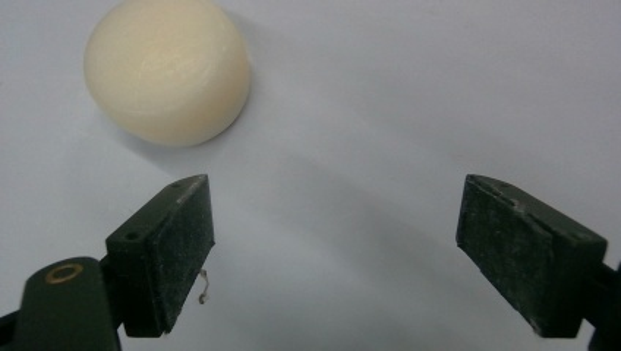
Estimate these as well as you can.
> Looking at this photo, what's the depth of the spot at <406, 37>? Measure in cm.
Maybe 15.6 cm.
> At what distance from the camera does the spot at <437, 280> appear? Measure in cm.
12.6 cm or so.
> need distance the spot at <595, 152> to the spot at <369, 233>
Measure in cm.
Around 10.2 cm.
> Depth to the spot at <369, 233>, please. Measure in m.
I'd say 0.133 m.
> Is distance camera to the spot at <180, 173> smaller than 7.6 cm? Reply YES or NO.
NO
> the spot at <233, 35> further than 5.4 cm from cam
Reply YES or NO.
YES
